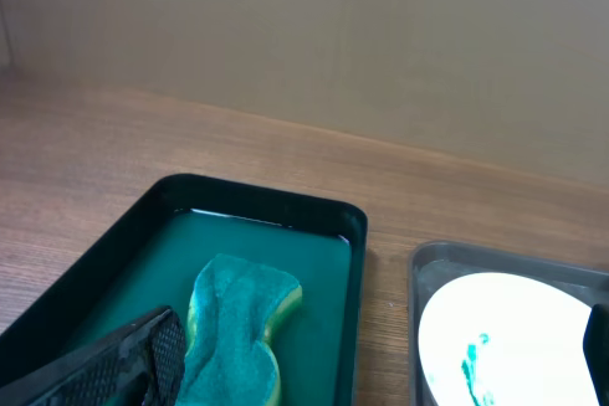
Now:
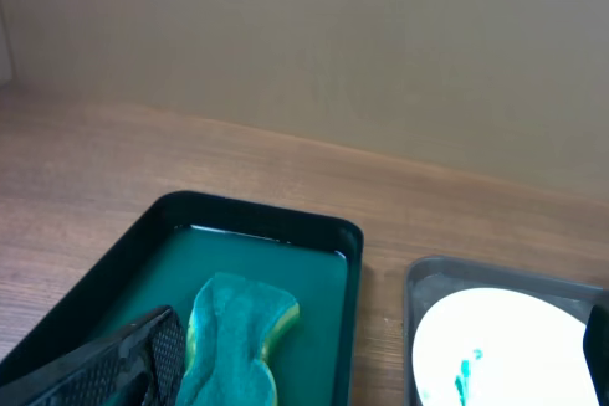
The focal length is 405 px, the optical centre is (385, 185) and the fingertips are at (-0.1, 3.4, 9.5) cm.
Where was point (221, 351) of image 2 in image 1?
[223, 332]
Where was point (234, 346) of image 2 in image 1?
[236, 327]
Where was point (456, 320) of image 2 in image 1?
[463, 305]
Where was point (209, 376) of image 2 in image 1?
[210, 357]
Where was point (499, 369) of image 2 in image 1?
[505, 353]
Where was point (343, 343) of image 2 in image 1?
[347, 326]
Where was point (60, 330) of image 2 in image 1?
[54, 313]
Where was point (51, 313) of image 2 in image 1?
[44, 296]
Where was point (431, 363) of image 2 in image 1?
[438, 347]
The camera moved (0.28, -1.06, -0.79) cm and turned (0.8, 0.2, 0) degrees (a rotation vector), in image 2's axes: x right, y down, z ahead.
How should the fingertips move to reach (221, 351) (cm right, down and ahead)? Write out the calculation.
In image 1: (223, 332)
Lens distortion: small, but the shift is too small to rely on once the turn is undone
Depth by eye ~ 25.0 cm
Right of the camera ~ -10.2 cm
Down from the camera ~ 10.4 cm
From the fingertips = (right, down, depth) - fingertips = (-10.2, 10.4, 25.0) - (-0.1, 3.4, 9.5) = (-10.1, 7.0, 15.5) cm
Between the fingers? no
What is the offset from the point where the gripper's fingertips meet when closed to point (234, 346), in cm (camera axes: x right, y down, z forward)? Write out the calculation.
In image 1: (236, 327)
Lens distortion: small
Corrected for the turn = (236, 327) rotated by (-0.8, -0.2, 0) degrees = (234, 334)
Shift in y = 334 - 346 = -12 px
Pixels from centre = 334 - 185 = 149 px
Depth = (focal length * move down - pixels from centre * move ahead) / shift = (405 * (-1.06) - 149 * (-0.79)) / (-12) = (-429.3 - (-117.71)) / (-12) = -311.59 / (-12) = 26.0 cm
Right of the camera = (x - centre x) * depth / focal length = (234 - 385) * 26.0 / 405 = -9.7 cm
Down from the camera = (y - centre y) * depth / focal length = (346 - 185) * 26.0 / 405 = 10.3 cm
From the fingertips = (right, down, depth) - fingertips = (-9.7, 10.3, 26.0) - (-0.1, 3.4, 9.5) = (-9.6, 6.9, 16.5) cm
Between the fingers? no
